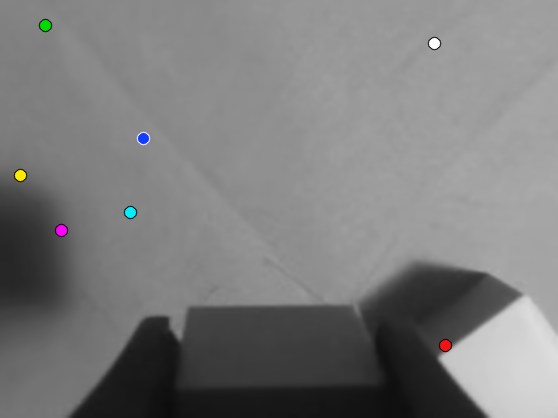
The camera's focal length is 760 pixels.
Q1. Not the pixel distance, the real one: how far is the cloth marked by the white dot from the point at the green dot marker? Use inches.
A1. 4.3 inches

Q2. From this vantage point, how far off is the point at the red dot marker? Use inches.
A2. 7.7 inches

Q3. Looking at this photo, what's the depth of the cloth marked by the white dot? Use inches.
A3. 8.4 inches

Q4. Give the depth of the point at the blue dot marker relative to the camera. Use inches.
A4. 8.5 inches

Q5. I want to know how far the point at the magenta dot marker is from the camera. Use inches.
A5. 8.6 inches

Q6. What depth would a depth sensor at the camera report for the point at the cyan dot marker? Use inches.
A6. 8.6 inches

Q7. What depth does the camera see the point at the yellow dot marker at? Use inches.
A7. 8.5 inches

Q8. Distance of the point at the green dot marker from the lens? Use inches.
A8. 8.4 inches

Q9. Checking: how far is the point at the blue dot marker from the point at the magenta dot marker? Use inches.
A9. 1.4 inches

